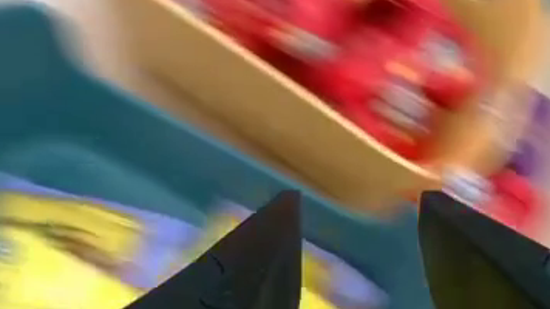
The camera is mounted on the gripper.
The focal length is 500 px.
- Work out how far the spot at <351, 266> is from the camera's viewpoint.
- Roughly 21.6 centimetres.
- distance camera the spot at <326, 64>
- Roughly 23.8 centimetres.
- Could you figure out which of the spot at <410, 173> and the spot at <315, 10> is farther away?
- The spot at <315, 10>.
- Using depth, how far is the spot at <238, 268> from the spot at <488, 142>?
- Roughly 15.8 centimetres.
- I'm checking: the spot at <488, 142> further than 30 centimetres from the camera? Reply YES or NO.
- NO.
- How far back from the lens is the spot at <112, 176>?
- Roughly 23.5 centimetres.
